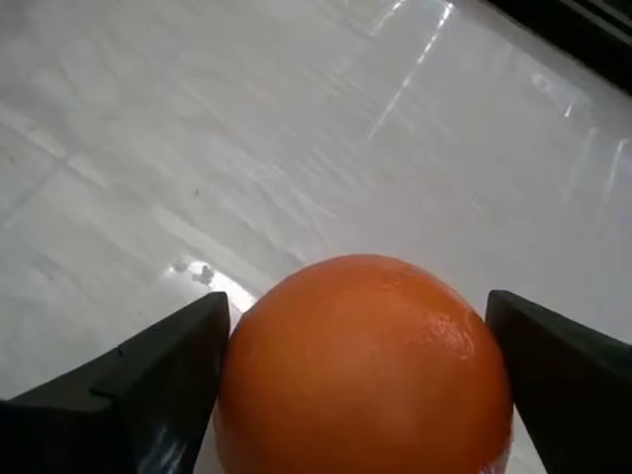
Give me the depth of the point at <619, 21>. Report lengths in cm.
About 22.5cm.
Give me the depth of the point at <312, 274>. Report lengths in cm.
About 9.9cm.
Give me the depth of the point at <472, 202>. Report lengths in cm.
About 18.1cm.
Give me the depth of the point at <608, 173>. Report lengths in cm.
About 19.8cm.
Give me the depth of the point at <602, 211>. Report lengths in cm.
About 19.0cm.
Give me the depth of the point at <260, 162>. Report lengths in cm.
About 17.1cm.
